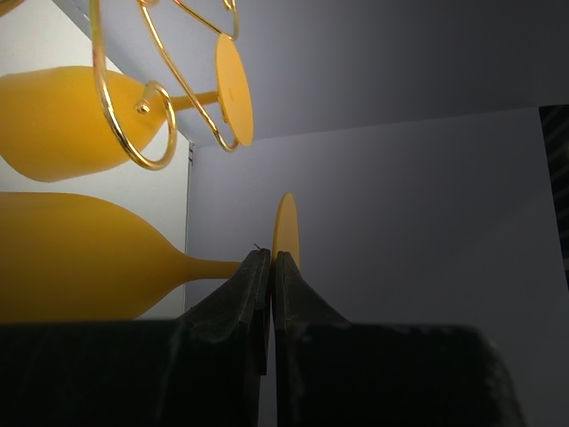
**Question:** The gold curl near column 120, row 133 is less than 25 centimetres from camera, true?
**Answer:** Yep

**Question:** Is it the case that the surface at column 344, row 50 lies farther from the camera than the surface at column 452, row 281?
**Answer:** Nope

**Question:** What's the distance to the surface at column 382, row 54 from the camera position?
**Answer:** 71.2 centimetres

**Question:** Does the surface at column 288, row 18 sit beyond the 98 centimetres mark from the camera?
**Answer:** Nope

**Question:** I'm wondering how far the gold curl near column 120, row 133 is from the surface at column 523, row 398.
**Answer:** 92.5 centimetres

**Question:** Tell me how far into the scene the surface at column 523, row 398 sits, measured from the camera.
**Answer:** 73.2 centimetres

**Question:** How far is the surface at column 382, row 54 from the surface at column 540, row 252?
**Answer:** 58.4 centimetres

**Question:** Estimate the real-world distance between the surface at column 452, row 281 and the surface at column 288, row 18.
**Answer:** 67.2 centimetres

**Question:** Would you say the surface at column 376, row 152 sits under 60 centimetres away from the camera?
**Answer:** Nope

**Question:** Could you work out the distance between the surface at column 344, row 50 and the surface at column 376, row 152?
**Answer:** 32.1 centimetres

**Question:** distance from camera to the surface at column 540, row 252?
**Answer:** 80.9 centimetres

